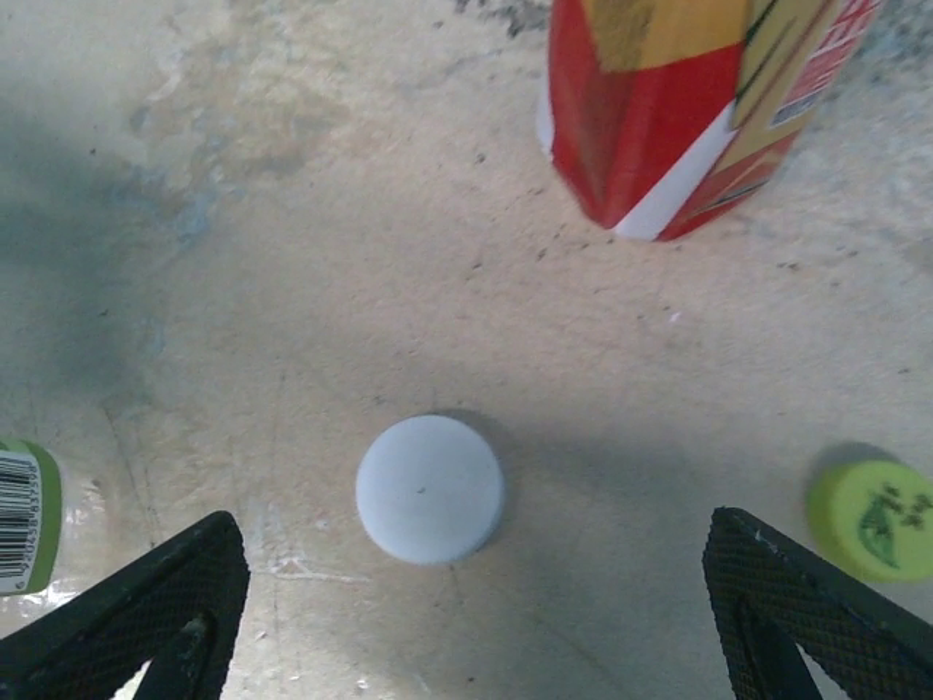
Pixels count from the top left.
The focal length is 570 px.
If the white cap @ (430, 489) is nudged a bit to the right in the camera view, does the horizontal gap between it and the yellow-green cap @ (871, 521) shrink?
Answer:
yes
If the picture were reflected across its vertical centre line, is the white cap @ (430, 489) then to the right or left of the yellow-green cap @ (871, 521)?
Answer:
right
